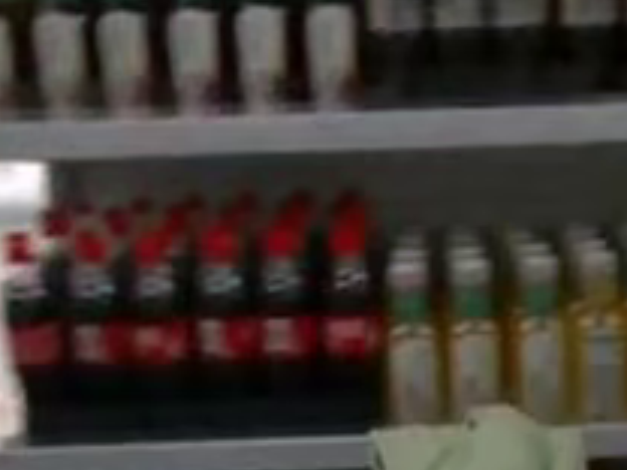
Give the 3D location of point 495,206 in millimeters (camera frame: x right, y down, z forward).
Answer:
(257, -39, 1381)

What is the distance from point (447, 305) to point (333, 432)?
0.639ft

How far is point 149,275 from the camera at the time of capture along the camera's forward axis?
3.689 ft

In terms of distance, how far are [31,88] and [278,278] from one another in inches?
13.12

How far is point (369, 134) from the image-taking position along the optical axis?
107.9cm

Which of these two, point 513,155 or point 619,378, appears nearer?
point 619,378

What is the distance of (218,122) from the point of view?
109.2cm

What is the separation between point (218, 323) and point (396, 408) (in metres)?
0.22

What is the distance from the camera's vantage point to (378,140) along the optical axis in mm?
1078

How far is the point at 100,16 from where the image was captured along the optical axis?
1.13 metres

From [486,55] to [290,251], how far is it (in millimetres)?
306

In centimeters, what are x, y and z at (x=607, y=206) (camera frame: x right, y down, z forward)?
(41.4, -4.1, 137.0)

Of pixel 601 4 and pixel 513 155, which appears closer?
pixel 601 4

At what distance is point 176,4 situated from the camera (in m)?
1.13

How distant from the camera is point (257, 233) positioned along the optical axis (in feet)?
3.95

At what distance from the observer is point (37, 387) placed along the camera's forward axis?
3.784 feet

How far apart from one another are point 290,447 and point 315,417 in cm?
4.8

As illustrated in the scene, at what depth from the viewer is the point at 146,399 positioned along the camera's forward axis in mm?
1151

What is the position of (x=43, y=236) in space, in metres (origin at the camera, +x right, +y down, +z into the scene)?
(-0.306, 0.006, 1.217)

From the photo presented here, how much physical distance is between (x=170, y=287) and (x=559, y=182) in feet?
1.87
